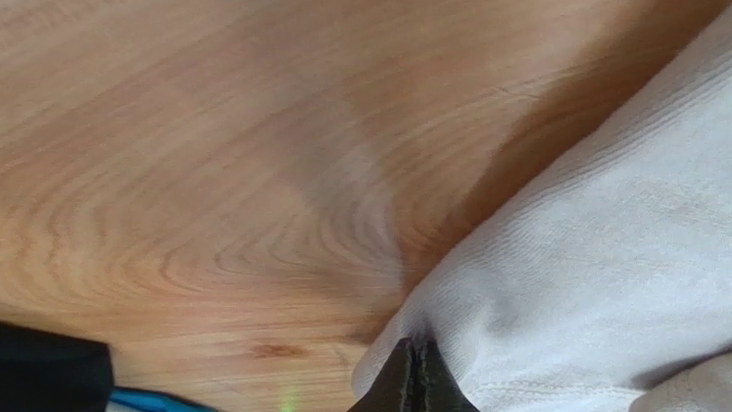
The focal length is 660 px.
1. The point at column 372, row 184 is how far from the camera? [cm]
10.8
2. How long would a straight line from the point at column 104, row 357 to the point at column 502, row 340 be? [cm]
11.8
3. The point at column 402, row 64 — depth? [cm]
8.4
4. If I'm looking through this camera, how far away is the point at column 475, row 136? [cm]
9.5
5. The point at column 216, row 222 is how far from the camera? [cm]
12.4
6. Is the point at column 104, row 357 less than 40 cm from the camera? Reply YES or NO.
YES
